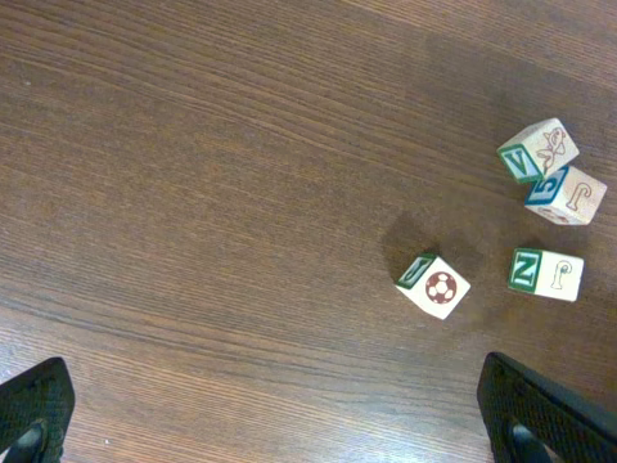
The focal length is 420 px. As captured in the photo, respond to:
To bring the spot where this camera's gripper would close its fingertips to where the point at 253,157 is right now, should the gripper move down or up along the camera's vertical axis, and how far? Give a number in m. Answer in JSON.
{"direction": "up", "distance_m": 0.085}

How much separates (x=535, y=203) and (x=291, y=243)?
0.174 meters

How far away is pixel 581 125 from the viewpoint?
325 mm

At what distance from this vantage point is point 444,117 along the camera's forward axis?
1.014ft

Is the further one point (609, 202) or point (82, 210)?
point (609, 202)

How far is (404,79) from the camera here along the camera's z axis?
0.998ft

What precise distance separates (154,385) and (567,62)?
380mm

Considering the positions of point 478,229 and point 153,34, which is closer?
point 153,34

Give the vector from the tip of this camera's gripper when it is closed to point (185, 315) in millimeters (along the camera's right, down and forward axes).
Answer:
(-77, 24, 187)

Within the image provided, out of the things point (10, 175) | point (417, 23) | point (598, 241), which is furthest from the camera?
point (598, 241)

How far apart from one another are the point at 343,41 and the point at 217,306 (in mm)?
206

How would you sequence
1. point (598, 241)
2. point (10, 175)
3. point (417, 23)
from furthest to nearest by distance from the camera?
point (598, 241)
point (417, 23)
point (10, 175)

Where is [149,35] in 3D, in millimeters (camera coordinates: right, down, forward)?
(-109, -134, 277)

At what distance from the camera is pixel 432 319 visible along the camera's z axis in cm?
30.9

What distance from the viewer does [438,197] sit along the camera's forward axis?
0.309 m

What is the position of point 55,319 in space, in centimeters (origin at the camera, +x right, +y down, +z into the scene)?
(-17.1, 6.0, 26.9)

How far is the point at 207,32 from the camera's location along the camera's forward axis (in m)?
0.283

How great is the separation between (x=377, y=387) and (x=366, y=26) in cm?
25.8

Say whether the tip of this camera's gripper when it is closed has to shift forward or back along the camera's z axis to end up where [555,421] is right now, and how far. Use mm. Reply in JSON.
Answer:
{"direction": "back", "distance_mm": 21}

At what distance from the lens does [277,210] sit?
29.1 cm

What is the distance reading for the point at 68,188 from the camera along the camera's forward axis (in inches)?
10.61

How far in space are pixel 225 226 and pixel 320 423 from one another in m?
0.155

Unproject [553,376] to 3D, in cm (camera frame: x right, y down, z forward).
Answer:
(18.3, 10.9, 32.4)

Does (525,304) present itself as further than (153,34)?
Yes

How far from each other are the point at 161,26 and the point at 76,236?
0.154m

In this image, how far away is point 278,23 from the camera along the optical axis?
0.290m

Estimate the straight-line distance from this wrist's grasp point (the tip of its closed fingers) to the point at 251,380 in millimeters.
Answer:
209
